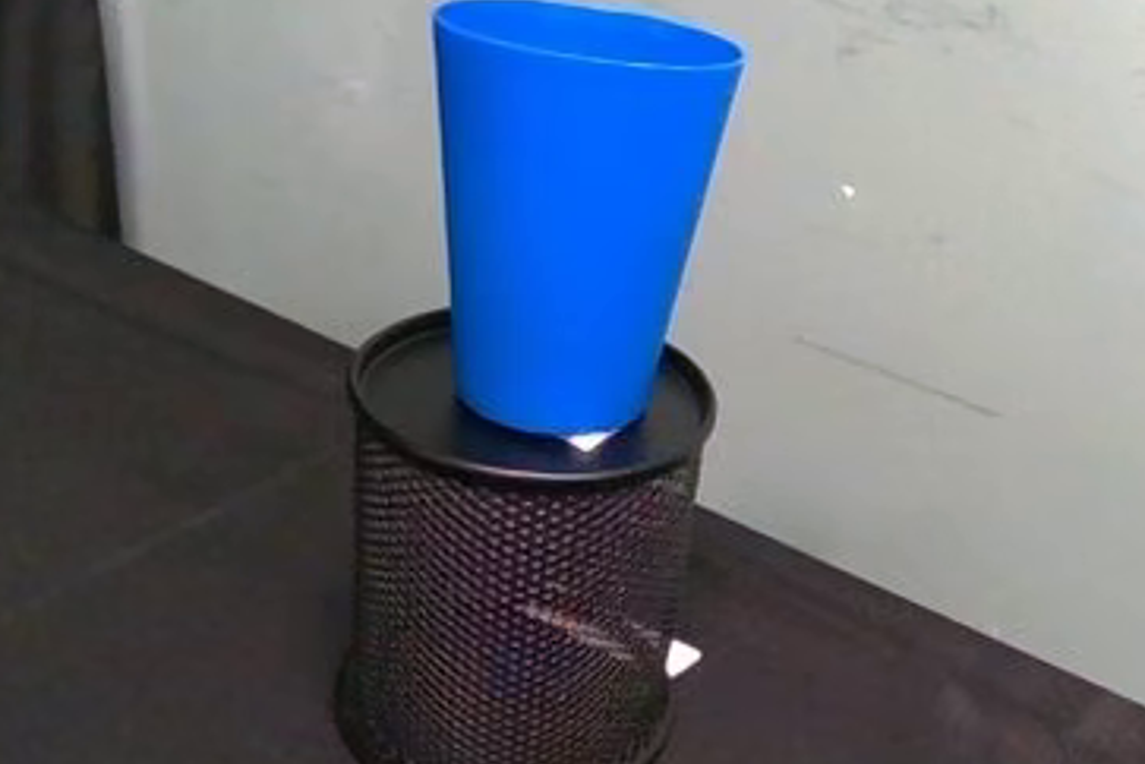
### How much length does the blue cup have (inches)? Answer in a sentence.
The physical length of the blue cup comes to roughly 3.8 in.

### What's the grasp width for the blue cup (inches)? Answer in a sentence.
The width across the blue cup works out to 1.9 in.

